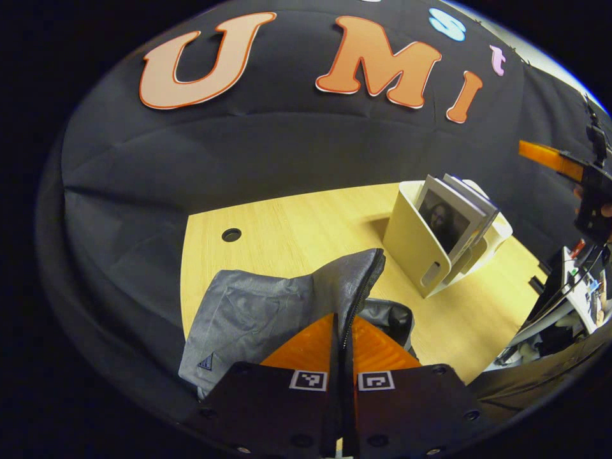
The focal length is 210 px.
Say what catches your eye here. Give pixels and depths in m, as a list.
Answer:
- wooden table [313, 217]: 0.601 m
- grey schoolbag [262, 312]: 0.331 m

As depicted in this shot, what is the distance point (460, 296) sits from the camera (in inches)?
14.49

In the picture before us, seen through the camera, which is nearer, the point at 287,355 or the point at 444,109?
the point at 287,355

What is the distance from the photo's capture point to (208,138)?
0.43 m

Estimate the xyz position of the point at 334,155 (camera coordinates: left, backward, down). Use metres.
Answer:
(-0.083, -0.599, -0.264)

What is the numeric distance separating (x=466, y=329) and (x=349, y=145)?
2.177ft

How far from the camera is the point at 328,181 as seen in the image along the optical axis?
0.68 m

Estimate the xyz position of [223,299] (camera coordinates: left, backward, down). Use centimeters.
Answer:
(15.8, -33.9, 14.4)

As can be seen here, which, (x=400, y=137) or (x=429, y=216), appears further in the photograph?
(x=400, y=137)

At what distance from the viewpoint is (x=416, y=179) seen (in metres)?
0.82

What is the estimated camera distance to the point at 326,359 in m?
0.08

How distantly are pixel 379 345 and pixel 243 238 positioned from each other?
0.48m

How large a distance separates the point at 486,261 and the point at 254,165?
0.77 meters

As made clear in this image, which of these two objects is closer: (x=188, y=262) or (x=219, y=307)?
(x=219, y=307)

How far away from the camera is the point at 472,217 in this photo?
27.0 centimetres

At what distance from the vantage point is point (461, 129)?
1.967 feet

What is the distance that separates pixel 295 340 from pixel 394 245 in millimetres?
444

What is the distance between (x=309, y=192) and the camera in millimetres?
700
